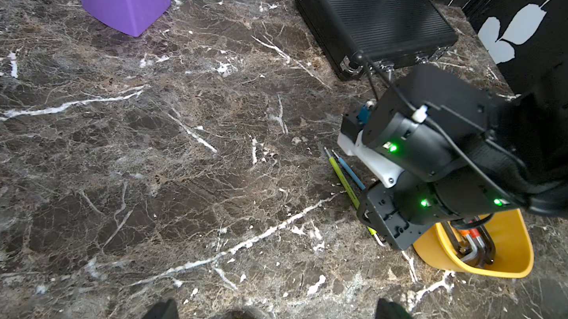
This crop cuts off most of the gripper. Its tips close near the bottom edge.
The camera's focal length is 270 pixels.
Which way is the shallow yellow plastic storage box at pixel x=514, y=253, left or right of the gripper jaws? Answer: It's right for the shallow yellow plastic storage box at pixel x=514, y=253.
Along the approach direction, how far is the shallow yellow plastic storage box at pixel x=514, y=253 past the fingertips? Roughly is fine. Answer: About 0.22 metres.
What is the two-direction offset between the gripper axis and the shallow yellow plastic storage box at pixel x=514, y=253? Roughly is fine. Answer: In gripper coordinates, pointing the fingers straight at the shallow yellow plastic storage box at pixel x=514, y=253 calls for a shift of 0.33 metres right and 0.19 metres down.
